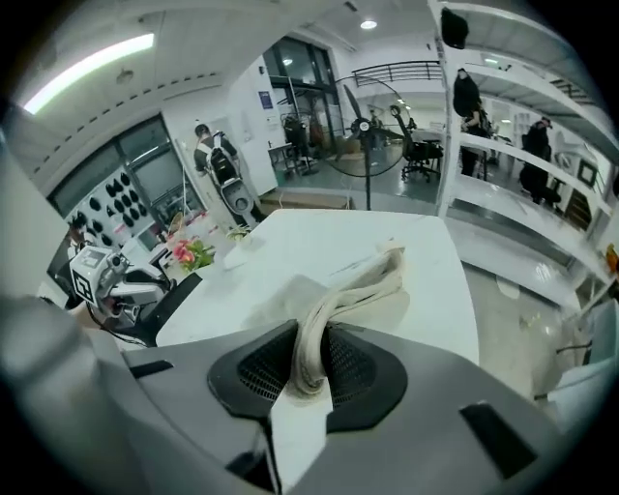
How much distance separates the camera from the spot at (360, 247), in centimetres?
Roughly 38.2 cm from the viewpoint.
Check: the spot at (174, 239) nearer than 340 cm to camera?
Yes.
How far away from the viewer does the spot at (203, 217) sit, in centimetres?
Around 208.3 cm.
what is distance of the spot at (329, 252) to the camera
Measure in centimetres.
About 39.1 cm.
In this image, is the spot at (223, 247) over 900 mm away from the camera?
Yes.
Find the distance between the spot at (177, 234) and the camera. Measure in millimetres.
1980 mm.
